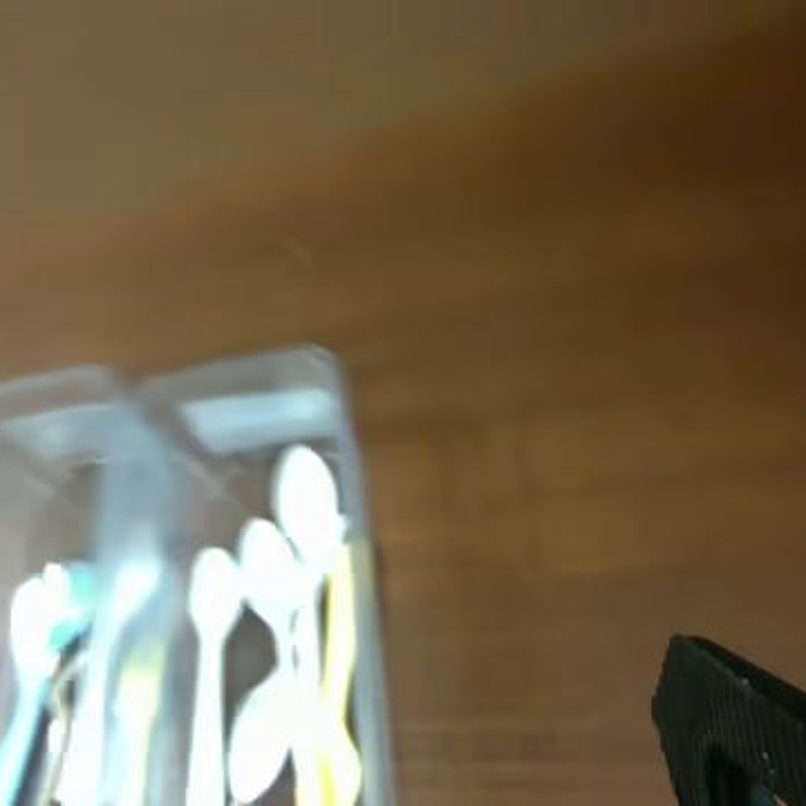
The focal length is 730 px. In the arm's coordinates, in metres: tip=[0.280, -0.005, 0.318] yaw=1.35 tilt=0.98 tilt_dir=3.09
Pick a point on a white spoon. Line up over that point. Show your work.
White spoon: at (213, 596)
Going straight down, the gripper lands at: (467, 784)
Offset right in the image: about -0.140 m
Offset up in the image: about 0.103 m
Image right, in the arm's axes = (cos(yaw), sin(yaw)) = (cos(1.35), sin(1.35)) = (0.219, 0.976)
Image up, in the arm's axes = (-sin(yaw), cos(yaw)) = (-0.976, 0.219)
Move = offset right * image right + offset up * image up = -0.140 * (0.219, 0.976) + 0.103 * (-0.976, 0.219) = (-0.131, -0.114) m
New position = tip + move = (0.280, -0.005) + (-0.131, -0.114) = (0.149, -0.119) m
Distance to move = sqrt((-0.131)^2 + (-0.114)^2) = 0.174 m
Lined up already (within 0.02 m)? 0.174 >= 0.02, so no
